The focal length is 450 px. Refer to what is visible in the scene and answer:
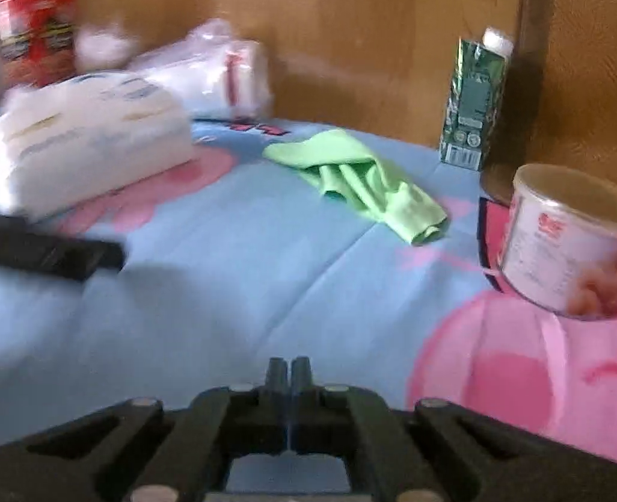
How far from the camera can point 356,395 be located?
9.3cm

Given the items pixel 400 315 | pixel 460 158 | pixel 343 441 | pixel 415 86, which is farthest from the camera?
pixel 415 86

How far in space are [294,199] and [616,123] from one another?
0.309m

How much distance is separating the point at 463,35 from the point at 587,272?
0.303 metres

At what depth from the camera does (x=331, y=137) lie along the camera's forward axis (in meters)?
0.338

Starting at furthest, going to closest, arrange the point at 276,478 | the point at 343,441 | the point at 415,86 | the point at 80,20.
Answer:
the point at 80,20, the point at 415,86, the point at 276,478, the point at 343,441

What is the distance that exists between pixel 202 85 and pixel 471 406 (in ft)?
1.227

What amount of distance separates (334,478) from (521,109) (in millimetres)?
380

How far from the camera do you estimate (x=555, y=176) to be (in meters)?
0.215

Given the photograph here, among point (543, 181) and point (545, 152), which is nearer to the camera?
point (543, 181)

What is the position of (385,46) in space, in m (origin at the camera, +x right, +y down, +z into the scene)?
(0.081, -0.212, 0.425)

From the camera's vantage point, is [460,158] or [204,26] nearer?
[460,158]

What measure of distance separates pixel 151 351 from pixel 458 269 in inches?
6.04

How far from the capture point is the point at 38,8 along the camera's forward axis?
419mm

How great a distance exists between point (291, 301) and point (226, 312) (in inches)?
1.15

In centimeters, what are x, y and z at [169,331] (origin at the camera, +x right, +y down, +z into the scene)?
(-5.7, 3.3, 17.7)

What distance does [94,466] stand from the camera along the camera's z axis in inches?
2.29

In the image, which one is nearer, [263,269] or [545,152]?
[263,269]

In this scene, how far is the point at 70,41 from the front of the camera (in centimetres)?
48.8

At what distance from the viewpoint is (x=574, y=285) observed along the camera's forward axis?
184 millimetres

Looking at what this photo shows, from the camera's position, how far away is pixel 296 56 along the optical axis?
473mm

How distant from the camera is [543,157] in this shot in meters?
0.384

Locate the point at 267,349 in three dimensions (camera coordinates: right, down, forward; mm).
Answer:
(-16, 38, 172)
